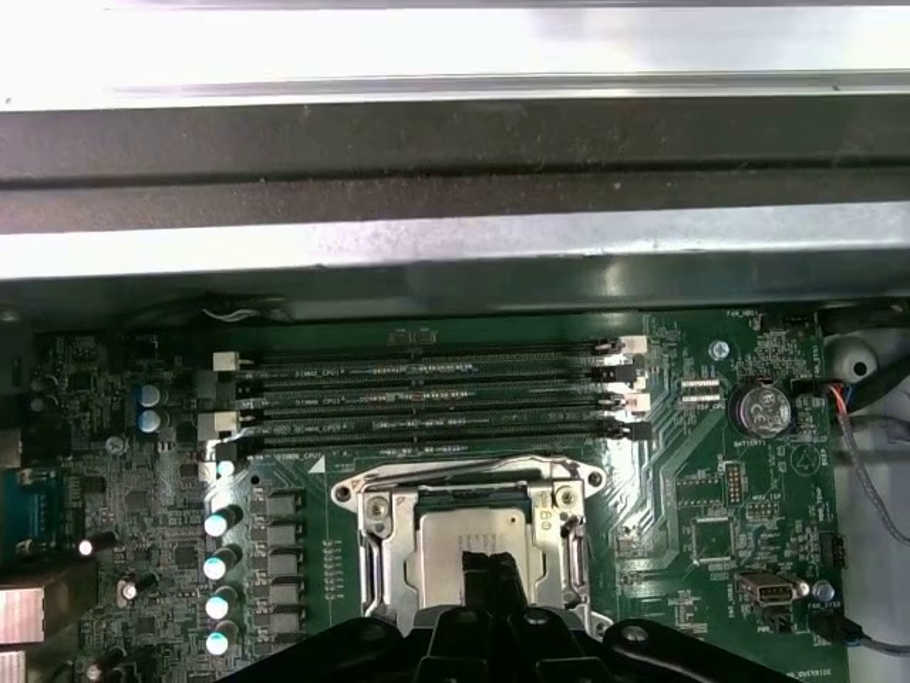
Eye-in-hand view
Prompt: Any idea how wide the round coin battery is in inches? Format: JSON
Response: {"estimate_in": 0.9}

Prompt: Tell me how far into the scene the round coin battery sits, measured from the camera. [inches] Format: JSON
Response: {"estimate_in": 8.3}

